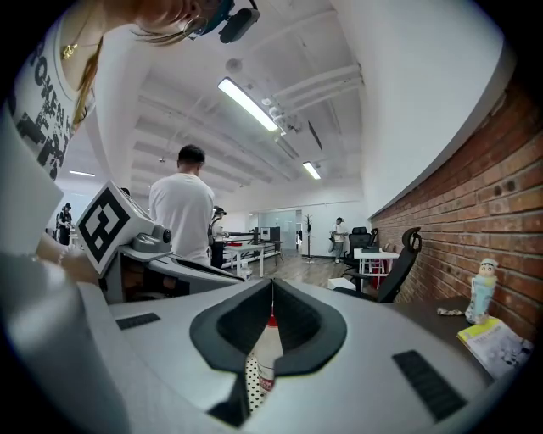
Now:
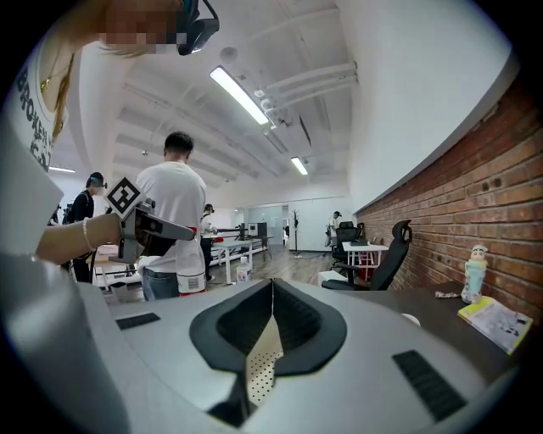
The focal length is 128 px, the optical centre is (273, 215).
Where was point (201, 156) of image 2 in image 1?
[216, 163]
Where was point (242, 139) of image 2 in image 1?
[254, 145]
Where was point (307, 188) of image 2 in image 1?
[320, 192]
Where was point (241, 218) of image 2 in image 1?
[255, 222]
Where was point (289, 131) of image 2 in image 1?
[299, 137]
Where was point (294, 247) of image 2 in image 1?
[307, 253]
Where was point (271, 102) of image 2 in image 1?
[278, 110]
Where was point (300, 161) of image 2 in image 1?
[312, 166]
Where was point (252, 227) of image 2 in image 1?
[265, 231]
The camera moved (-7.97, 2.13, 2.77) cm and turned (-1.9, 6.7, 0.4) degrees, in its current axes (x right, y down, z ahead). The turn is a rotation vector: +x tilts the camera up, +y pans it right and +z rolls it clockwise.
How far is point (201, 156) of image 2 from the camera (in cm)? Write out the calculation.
Match in image 1: (216, 163)
Lens distortion: too large to triangulate
Depth: about 385.7 cm
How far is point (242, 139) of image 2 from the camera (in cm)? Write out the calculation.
Match in image 1: (254, 145)
Lens distortion: too large to triangulate
Depth: about 320.3 cm
